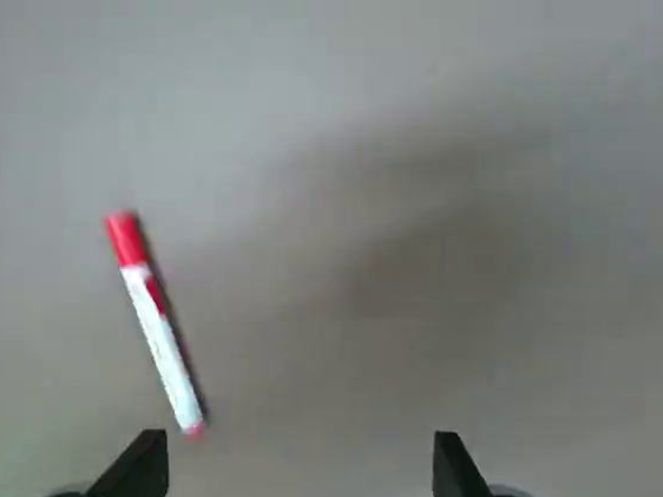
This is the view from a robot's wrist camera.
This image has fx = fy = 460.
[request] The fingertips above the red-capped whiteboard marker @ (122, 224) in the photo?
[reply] no
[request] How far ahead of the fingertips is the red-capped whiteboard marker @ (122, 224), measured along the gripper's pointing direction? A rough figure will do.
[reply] 102 millimetres
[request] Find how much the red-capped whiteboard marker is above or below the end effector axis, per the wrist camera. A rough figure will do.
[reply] up: 74 millimetres
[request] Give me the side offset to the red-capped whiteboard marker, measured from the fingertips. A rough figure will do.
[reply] left: 106 millimetres
